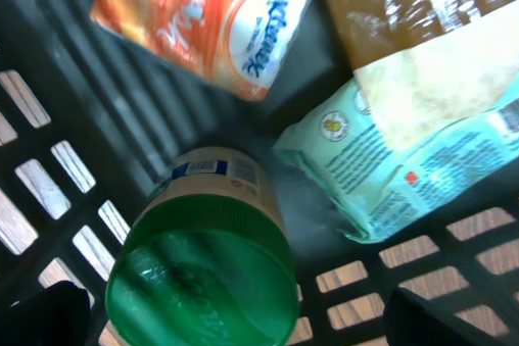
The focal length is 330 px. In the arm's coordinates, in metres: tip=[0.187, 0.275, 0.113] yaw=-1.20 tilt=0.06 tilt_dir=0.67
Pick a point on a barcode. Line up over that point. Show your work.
Barcode: at (244, 171)
Going straight down, the gripper lands at: (229, 295)
Offset right in the image ~ 0.005 m
Offset up in the image ~ 0.021 m
Image right, in the arm's axes = (cos(yaw), sin(yaw)) = (cos(-1.20), sin(-1.20)) = (0.362, -0.932)
Image up, in the arm's axes = (-sin(yaw), cos(yaw)) = (0.932, 0.362)
Move = offset right * image right + offset up * image up = 0.005 * (0.362, -0.932) + 0.021 * (0.932, 0.362) = (0.021, 0.003) m
Target = tip + move = (0.187, 0.275) + (0.021, 0.003) = (0.208, 0.278) m
Length of the move = sqrt(0.021**2 + 0.003**2) = 0.021 m
Lined up to begin with (within 0.02 m)? 0.021 >= 0.02, so no
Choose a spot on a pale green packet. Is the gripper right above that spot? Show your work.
Pale green packet: at (387, 185)
Going straight down, the gripper lands at: (229, 295)
Offset right in the image ~ 0.070 m
Offset up in the image ~ 0.011 m
Image right, in the arm's axes = (cos(yaw), sin(yaw)) = (cos(-1.20), sin(-1.20)) = (0.362, -0.932)
Image up, in the arm's axes = (-sin(yaw), cos(yaw)) = (0.932, 0.362)
Move = offset right * image right + offset up * image up = 0.070 * (0.362, -0.932) + 0.011 * (0.932, 0.362) = (0.036, -0.061) m
Target = tip + move = (0.187, 0.275) + (0.036, -0.061) = (0.223, 0.214) m
Length of the move = sqrt(0.036**2 + (-0.061)**2) = 0.071 m
Lined up (within 0.02 m)? 0.071 >= 0.02, so no
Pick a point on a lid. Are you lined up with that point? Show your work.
Lid: at (201, 297)
Going straight down, the gripper lands at: (229, 295)
Offset right in the image ~ -0.008 m
Offset up in the image ~ -0.001 m
Image right, in the arm's axes = (cos(yaw), sin(yaw)) = (cos(-1.20), sin(-1.20)) = (0.362, -0.932)
Image up, in the arm's axes = (-sin(yaw), cos(yaw)) = (0.932, 0.362)
Move = offset right * image right + offset up * image up = -0.008 * (0.362, -0.932) + (-0.001) * (0.932, 0.362) = (-0.004, 0.007) m
Target = tip + move = (0.187, 0.275) + (-0.004, 0.007) = (0.183, 0.282) m
Length of the move = sqrt((-0.004)**2 + 0.007**2) = 0.008 m
Lined up (within 0.02 m)? 0.008 < 0.02, so yes
